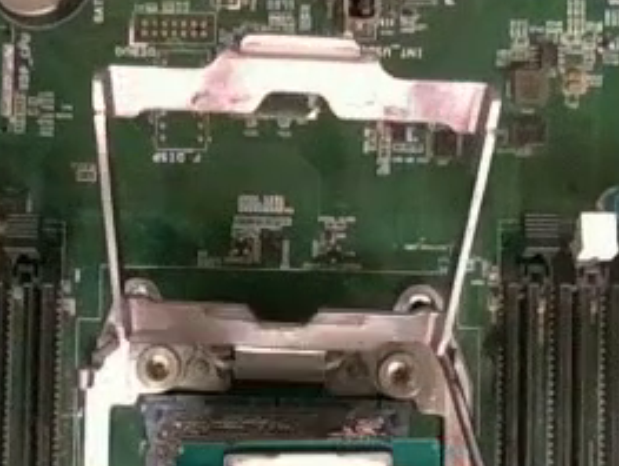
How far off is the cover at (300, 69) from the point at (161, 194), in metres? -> 0.037
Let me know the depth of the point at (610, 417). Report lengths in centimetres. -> 18.5
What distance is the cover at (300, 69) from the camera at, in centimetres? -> 18.3
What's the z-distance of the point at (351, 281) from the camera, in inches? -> 7.4
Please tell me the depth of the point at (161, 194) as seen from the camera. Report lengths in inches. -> 7.3
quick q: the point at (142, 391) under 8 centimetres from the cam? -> no
